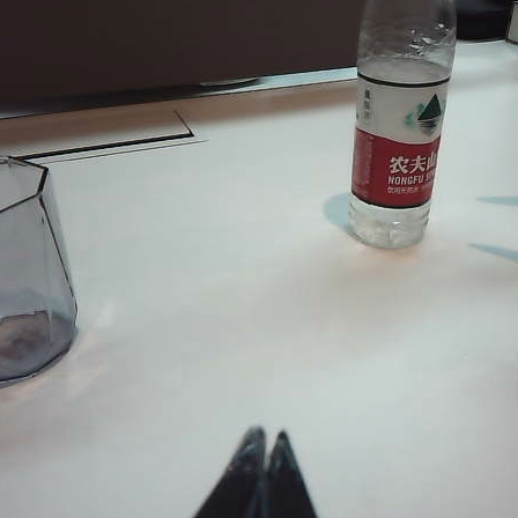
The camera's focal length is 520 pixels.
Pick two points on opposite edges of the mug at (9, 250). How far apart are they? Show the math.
Physical size: about 12.1 cm
Edges: (9, 158), (9, 382)
Size in the image = 382 - 158 = 224 px
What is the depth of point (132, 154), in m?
0.55
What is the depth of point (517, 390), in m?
0.29
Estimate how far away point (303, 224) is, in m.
0.44
